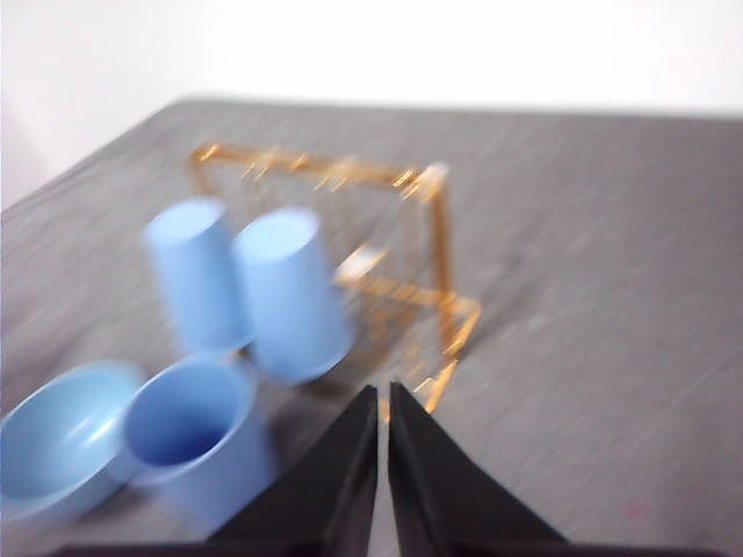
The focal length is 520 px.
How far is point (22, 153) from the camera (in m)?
1.300
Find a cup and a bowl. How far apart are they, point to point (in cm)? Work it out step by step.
Cup: at (303, 327), depth ≈ 38.3 cm
Bowl: at (60, 443), depth ≈ 42.7 cm
Offset across the image ≈ 22.6 cm
Depth offset = 42.7 - 38.3 = 4.4 cm
Distance = √(offset across the image² + depth offset²) = √(22.6² + 4.4²) = 23.0 cm
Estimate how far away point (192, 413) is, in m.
0.360
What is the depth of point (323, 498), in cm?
7.6
